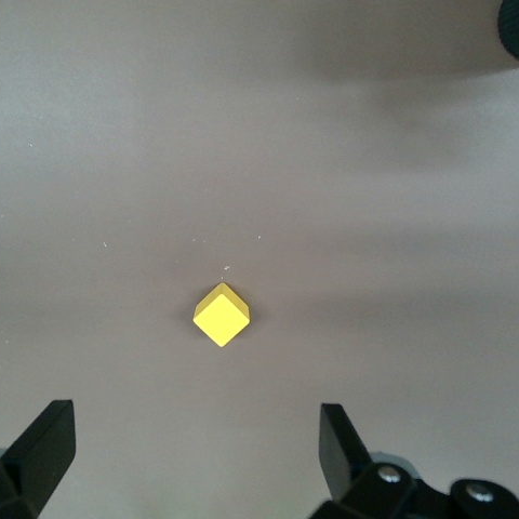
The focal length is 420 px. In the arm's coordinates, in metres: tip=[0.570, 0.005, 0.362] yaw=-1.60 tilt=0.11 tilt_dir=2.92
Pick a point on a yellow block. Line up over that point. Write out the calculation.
Yellow block: pixel (222, 314)
Spot straight below the gripper: (222, 244)
Offset right in the picture ~ -0.001 m
Offset up in the picture ~ -0.074 m
Picture right, in the arm's axes = (cos(yaw), sin(yaw)) = (cos(-1.60), sin(-1.60)) = (-0.029, -1.000)
Picture up, in the arm's axes = (-sin(yaw), cos(yaw)) = (1.000, -0.029)
Move = offset right * picture right + offset up * picture up = -0.001 * (-0.029, -1.000) + (-0.074) * (1.000, -0.029) = (-0.074, 0.003) m
Target = tip + move = (0.570, 0.005) + (-0.074, 0.003) = (0.496, 0.008) m
Length of the move = sqrt((-0.074)**2 + 0.003**2) = 0.074 m
Lined up already (within 0.02 m)? 0.074 >= 0.02, so no
